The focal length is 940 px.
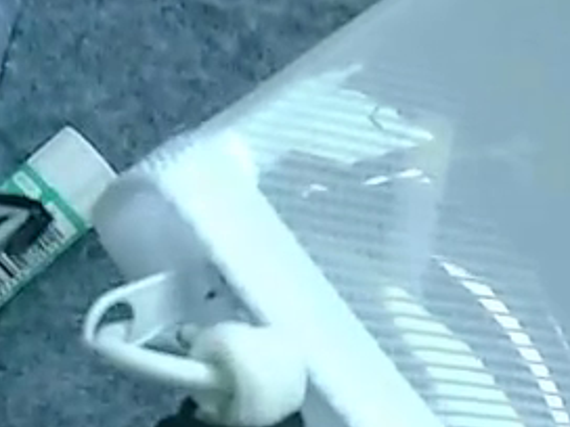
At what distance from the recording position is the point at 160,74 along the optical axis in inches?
9.12

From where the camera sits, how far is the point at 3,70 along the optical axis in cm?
23.0

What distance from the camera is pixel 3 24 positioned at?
0.740 ft

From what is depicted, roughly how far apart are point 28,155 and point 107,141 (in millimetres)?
19

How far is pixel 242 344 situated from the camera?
115 millimetres

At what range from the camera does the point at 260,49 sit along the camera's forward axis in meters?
0.23

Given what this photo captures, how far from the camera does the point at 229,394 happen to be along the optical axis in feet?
0.38

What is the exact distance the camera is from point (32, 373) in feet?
0.69

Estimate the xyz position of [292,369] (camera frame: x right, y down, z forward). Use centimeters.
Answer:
(0.1, 2.0, 11.7)

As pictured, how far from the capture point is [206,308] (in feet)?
0.43

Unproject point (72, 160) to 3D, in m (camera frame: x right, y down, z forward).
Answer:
(-0.046, -0.012, 0.208)

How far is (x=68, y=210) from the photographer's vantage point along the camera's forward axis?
20.7cm

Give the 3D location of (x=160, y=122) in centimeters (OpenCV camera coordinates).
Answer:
(-3.0, -2.1, 22.8)
